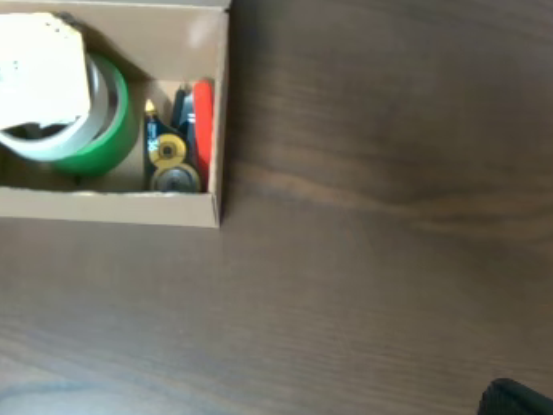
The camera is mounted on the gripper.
Camera distance of the spot at pixel (209, 231)?
Answer: ~16.7 inches
Which one is less deep in the scene, the spot at pixel (351, 50) or the spot at pixel (117, 295)?
Answer: The spot at pixel (117, 295)
Along the viewing direction, how far away is the spot at pixel (446, 237)?
Answer: ~17.2 inches
Can you tell if the spot at pixel (515, 162) is more than 30 inches away from the camera? True or false?
Answer: False
Distance between the spot at pixel (401, 226) and the spot at pixel (351, 50) please
Answer: ~6.4 inches
Depth to the spot at pixel (401, 226), please.
Answer: ~17.2 inches
Tell me the distance from the camera to the spot at pixel (287, 249).
Answer: ~16.7 inches
